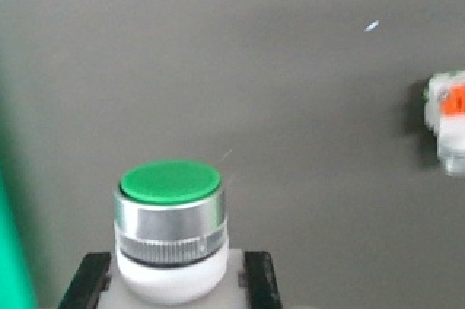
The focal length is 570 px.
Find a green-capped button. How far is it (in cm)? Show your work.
Pixel: (172, 182)
Endpoints: (120, 182), (219, 182)
Apparent size = 219 - 120 = 99 px
Physical size: about 2.5 cm
Distance = focal length * physical size / apparent size = 570 * 2.5 / 99 = 14.4 cm
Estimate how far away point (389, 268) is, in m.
0.428
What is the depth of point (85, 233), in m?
0.417
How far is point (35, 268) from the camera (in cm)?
42.5
